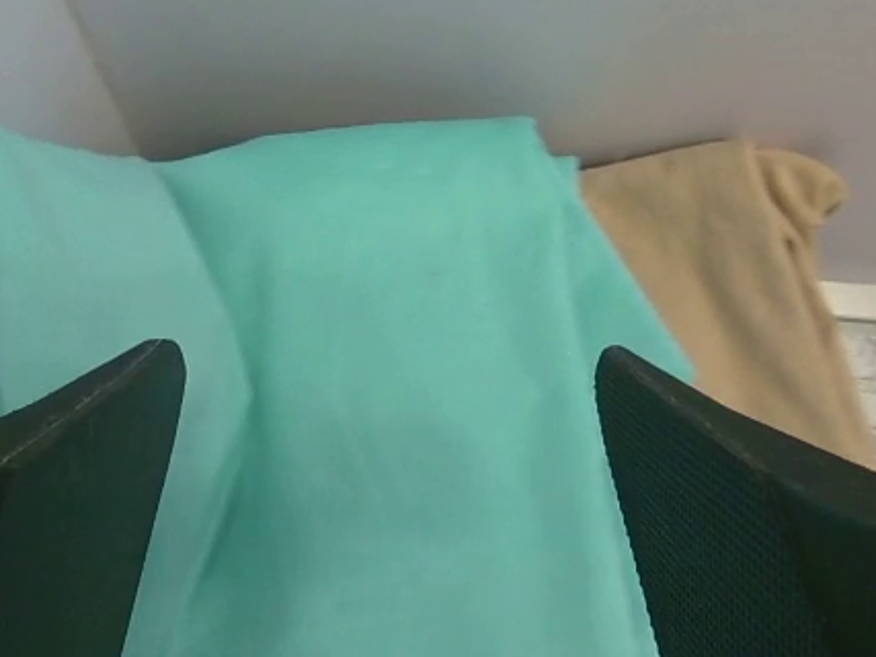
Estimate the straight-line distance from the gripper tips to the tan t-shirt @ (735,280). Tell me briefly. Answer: Roughly 7.7 inches.
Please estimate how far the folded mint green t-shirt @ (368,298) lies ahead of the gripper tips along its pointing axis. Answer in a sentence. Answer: I'd say 2.6 inches.
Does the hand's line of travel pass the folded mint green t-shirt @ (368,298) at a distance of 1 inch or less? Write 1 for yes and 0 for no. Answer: 0
